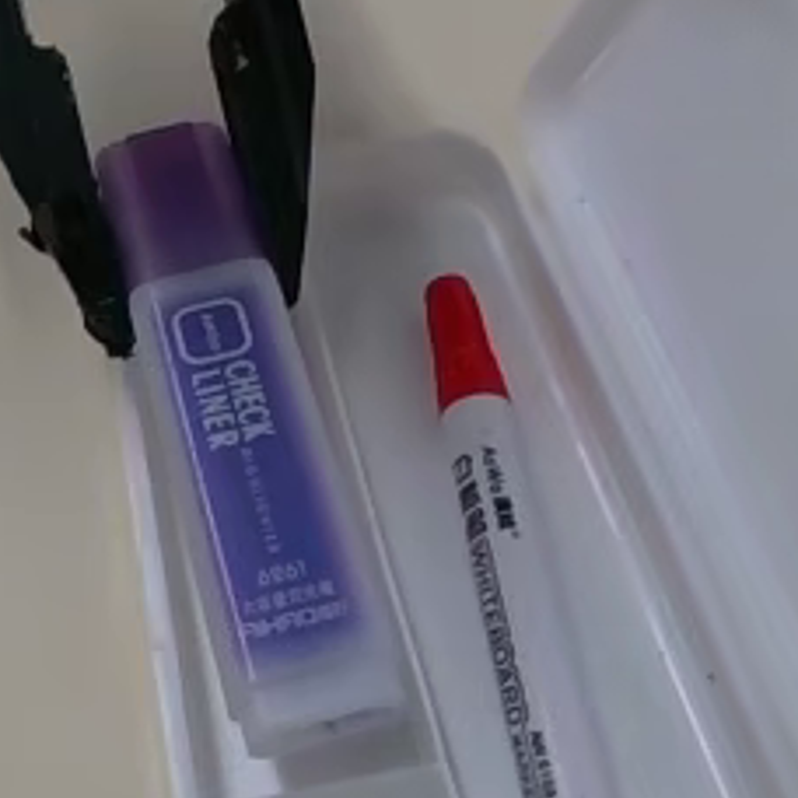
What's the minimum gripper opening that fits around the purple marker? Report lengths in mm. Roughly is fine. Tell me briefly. I'd say 27 mm.
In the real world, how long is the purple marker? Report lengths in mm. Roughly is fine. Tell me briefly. Roughly 107 mm at its longest.
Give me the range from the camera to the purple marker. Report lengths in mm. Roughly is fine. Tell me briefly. Somewhere near 217 mm.
